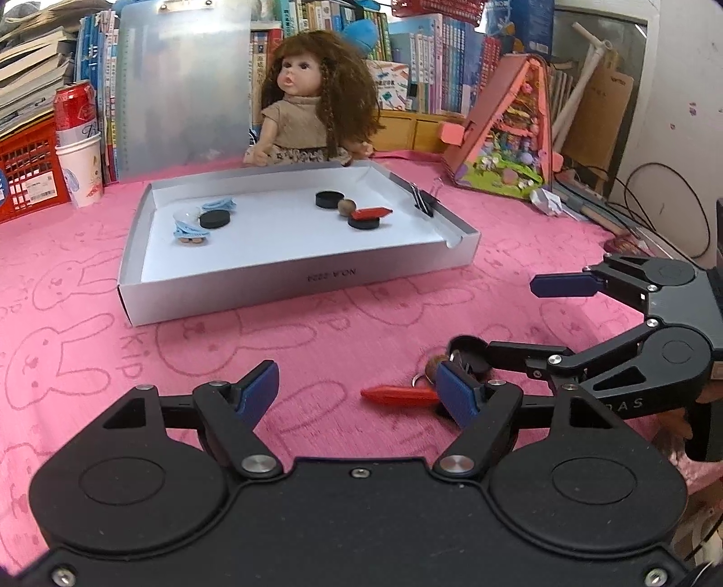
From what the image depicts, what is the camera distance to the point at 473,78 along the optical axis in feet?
2.109

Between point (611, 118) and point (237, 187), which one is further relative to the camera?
point (611, 118)

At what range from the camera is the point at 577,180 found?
691 millimetres

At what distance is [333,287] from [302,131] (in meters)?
0.305

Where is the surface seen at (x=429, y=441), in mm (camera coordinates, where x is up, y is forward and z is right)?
(-83, 163, 36)

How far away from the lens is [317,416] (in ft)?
0.555

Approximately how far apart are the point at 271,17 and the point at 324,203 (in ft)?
1.290

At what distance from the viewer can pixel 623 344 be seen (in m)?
0.132

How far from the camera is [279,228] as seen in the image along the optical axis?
330 mm

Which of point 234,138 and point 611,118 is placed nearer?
point 234,138

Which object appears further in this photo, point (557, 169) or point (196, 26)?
point (557, 169)

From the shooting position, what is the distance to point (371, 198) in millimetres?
415

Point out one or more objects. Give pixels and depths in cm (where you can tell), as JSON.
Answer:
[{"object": "black disc", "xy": [466, 350], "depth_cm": 20.8}, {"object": "brown bead", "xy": [433, 365]}, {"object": "grey tray", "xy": [298, 276], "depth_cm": 23.0}, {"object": "pink cloth", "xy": [91, 343], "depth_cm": 17.8}]

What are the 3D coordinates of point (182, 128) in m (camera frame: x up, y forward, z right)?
(0.250, 0.441, -0.283)

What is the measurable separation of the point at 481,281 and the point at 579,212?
1.301 feet

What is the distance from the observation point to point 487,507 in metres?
0.046

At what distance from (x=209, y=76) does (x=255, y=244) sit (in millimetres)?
346

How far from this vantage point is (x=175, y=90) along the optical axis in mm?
408
